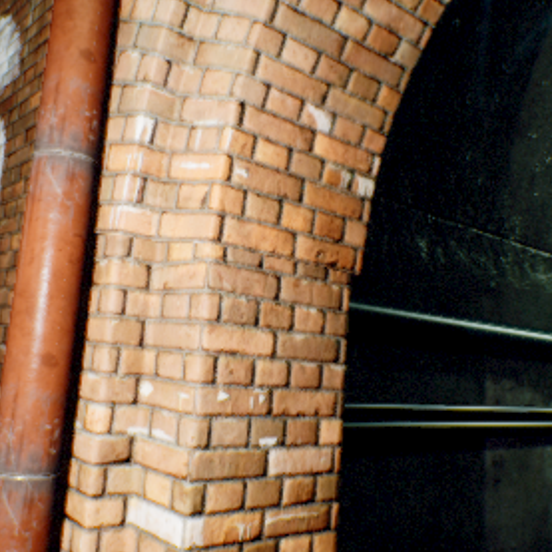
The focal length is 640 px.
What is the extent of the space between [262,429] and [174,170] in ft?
2.90

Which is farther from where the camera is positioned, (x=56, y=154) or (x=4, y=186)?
(x=4, y=186)

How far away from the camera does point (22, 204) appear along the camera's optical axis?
304 cm

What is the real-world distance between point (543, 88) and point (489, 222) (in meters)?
0.85

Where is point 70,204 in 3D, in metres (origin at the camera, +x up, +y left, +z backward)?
(0.23, 0.67, -1.98)

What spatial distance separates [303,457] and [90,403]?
0.73 meters

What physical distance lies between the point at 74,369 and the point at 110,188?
0.63 metres

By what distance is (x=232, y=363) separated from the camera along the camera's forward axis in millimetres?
1987

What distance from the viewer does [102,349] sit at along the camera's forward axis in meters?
2.02

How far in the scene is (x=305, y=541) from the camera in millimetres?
2172

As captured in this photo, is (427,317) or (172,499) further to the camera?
(427,317)

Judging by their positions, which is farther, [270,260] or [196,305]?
[270,260]

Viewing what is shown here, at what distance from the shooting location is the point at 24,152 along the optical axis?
313 cm

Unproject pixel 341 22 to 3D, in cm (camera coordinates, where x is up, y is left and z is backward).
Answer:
(82, -20, -205)

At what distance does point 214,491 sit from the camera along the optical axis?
6.31ft

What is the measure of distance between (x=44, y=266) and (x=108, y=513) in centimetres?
80

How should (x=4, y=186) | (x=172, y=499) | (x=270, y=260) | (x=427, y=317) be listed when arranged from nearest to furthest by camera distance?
(x=172, y=499) → (x=270, y=260) → (x=4, y=186) → (x=427, y=317)

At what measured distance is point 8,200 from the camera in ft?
10.5

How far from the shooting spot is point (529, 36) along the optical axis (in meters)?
3.55

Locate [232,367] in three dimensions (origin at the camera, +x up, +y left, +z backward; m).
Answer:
(-0.28, 0.15, -1.99)

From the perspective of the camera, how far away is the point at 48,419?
1.91 meters

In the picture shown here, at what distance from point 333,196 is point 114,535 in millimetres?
1326

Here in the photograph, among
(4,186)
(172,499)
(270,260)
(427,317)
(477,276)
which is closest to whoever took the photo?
(172,499)
